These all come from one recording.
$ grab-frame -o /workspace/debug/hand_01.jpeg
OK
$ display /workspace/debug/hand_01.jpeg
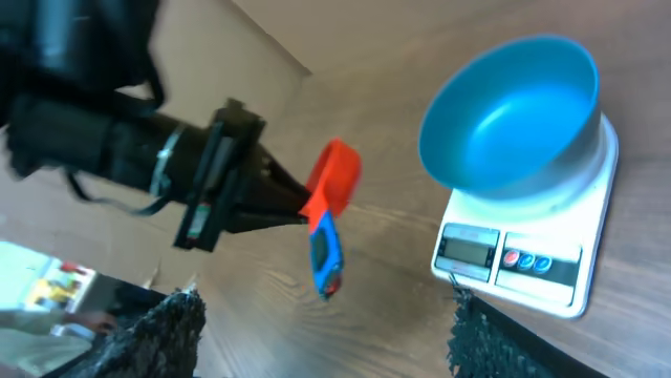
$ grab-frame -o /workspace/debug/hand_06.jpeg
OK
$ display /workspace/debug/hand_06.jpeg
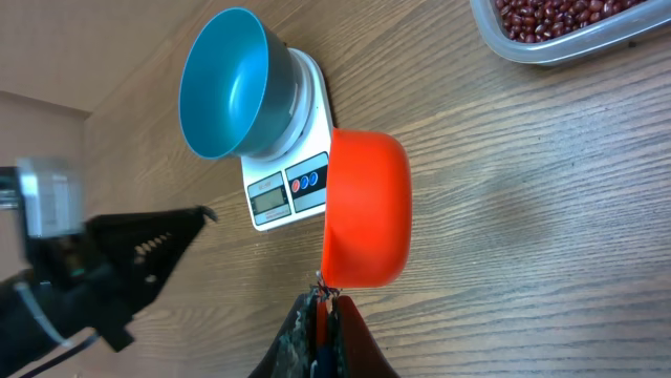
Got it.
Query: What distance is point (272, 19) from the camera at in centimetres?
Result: ~48.8 cm
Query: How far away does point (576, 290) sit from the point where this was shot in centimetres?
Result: ~24.9 cm
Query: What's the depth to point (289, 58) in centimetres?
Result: ~36.9 cm
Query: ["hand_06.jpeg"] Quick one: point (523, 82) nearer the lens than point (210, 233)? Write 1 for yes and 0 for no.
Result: 1
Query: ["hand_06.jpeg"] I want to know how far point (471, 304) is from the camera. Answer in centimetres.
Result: ~29.3 cm
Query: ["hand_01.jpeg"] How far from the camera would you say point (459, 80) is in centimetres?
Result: ~37.9 cm
